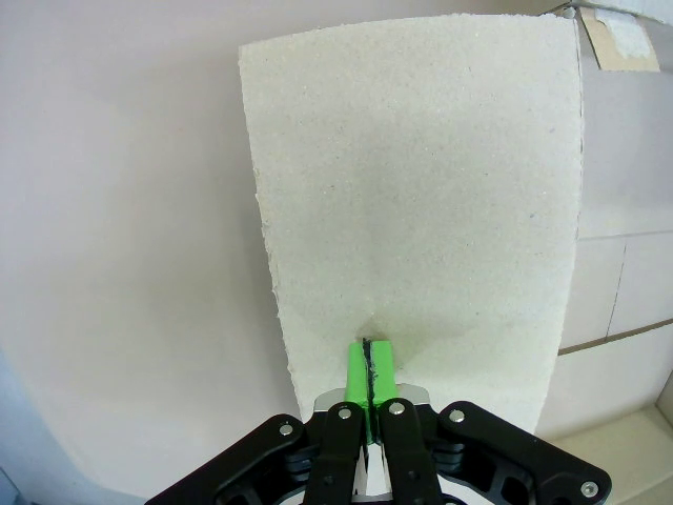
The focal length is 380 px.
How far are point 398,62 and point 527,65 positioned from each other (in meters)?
0.042

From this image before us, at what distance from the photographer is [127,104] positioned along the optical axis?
20.6 centimetres

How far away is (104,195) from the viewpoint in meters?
0.230

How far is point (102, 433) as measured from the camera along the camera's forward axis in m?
0.331

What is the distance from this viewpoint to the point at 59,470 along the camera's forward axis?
0.384 metres

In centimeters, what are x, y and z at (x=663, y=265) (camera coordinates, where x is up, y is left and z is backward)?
(-0.8, -27.6, -23.4)

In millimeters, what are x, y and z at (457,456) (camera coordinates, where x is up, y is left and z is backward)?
(-54, -34, -91)

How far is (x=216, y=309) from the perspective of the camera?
0.855 ft

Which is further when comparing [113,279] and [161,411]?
[161,411]

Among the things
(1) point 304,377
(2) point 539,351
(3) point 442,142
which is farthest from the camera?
(1) point 304,377

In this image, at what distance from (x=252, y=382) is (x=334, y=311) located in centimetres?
17.5

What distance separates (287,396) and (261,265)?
0.375ft

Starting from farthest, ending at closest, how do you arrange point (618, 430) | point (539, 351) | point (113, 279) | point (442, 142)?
point (618, 430) → point (113, 279) → point (539, 351) → point (442, 142)

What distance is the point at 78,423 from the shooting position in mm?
330

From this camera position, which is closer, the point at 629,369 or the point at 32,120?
the point at 32,120

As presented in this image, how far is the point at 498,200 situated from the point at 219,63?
17.3 cm

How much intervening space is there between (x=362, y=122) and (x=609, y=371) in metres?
0.329

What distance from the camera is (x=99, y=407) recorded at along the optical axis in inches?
12.34

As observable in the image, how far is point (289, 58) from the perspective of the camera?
0.360 feet

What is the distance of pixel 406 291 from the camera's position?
0.444 ft

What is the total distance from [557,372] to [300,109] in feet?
0.961

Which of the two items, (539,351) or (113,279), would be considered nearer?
(539,351)

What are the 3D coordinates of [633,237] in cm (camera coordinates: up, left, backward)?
(1.5, -22.8, -22.6)
